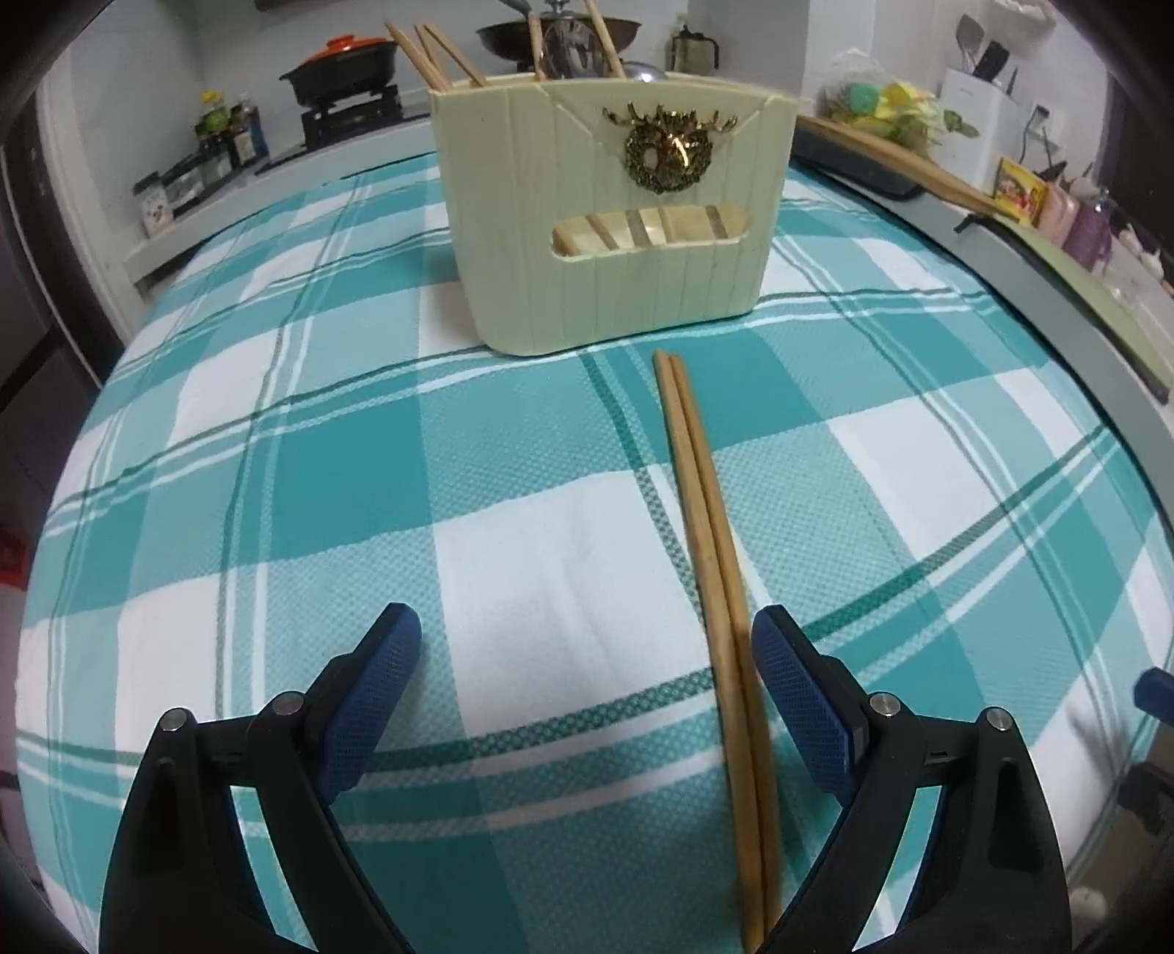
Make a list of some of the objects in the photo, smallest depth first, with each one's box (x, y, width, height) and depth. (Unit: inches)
wooden chopstick: [653, 351, 113, 603], 4.2 in
white utensil container: [431, 74, 366, 281], 6.5 in

